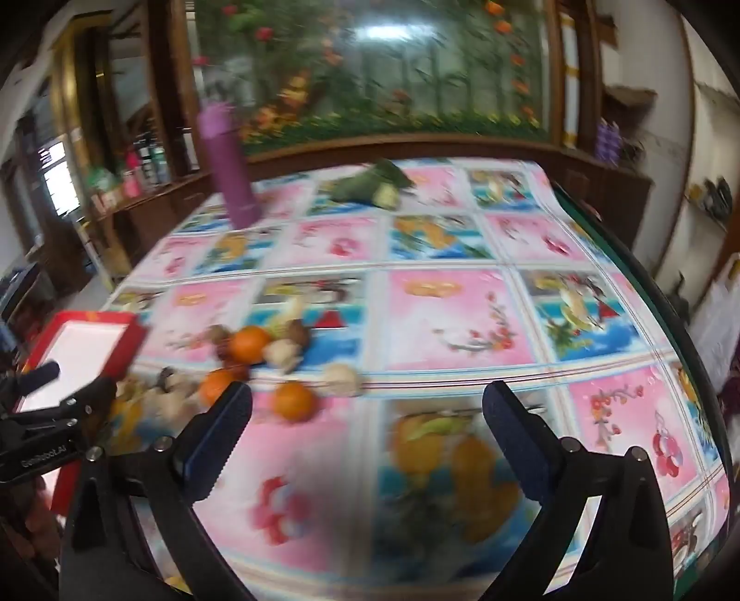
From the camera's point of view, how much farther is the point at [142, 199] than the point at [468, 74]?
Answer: 26.0 centimeters
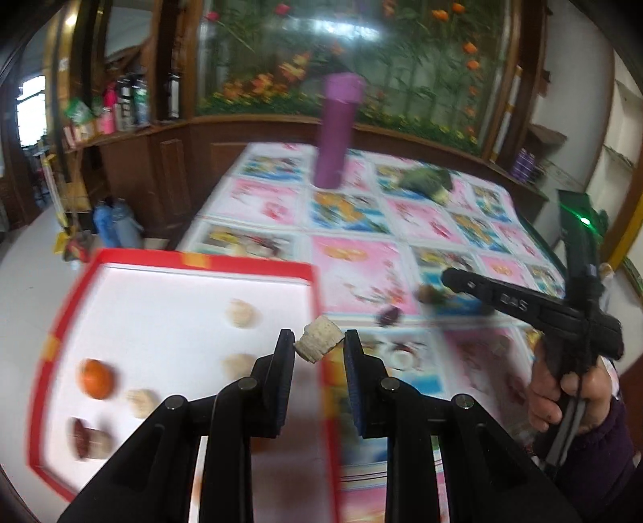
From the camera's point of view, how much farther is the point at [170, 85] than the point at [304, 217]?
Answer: 56.0 centimeters
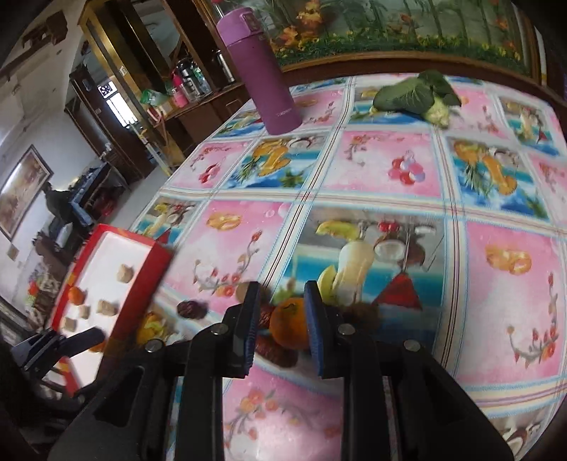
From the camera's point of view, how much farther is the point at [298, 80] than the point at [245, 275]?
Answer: 80.5 centimeters
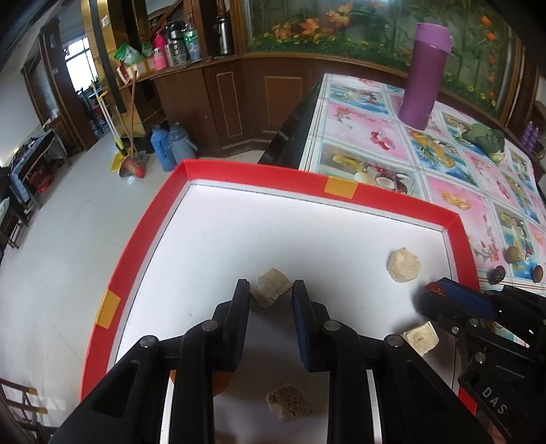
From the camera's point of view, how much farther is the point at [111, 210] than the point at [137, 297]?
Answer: 116.8 centimeters
